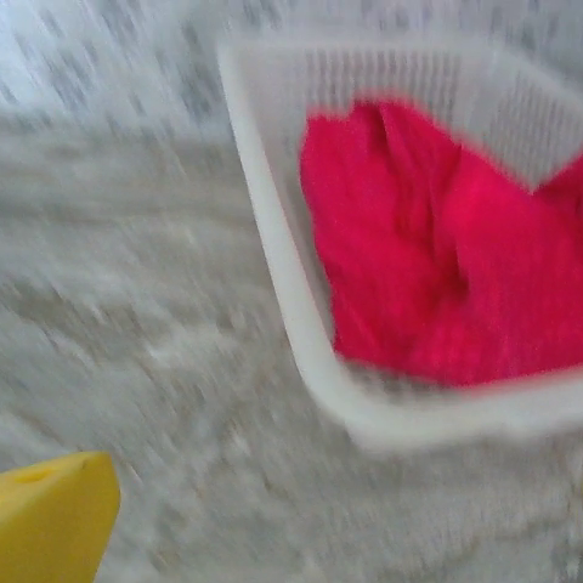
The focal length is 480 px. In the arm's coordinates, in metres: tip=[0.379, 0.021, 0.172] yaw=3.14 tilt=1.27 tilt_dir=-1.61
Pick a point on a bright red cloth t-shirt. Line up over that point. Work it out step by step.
Bright red cloth t-shirt: at (479, 286)
Spot straight below the gripper: below the image
Gap right in the image: about 0.074 m
Gap up in the image: about 0.133 m
Image right, in the arm's axes = (cos(yaw), sin(yaw)) = (cos(3.14), sin(3.14)) = (-1.000, 0.002)
Image up, in the arm's axes = (-sin(yaw), cos(yaw)) = (-0.002, -1.000)
Move = gap right * image right + gap up * image up = 0.074 * (-1.000, 0.002) + 0.133 * (-0.002, -1.000) = (-0.074, -0.133) m
New position = tip + move = (0.379, 0.021) + (-0.074, -0.133) = (0.305, -0.112) m
Length of the move = sqrt((-0.074)^2 + (-0.133)^2) = 0.152 m
Lined up already (within 0.02 m)? 0.152 >= 0.02, so no
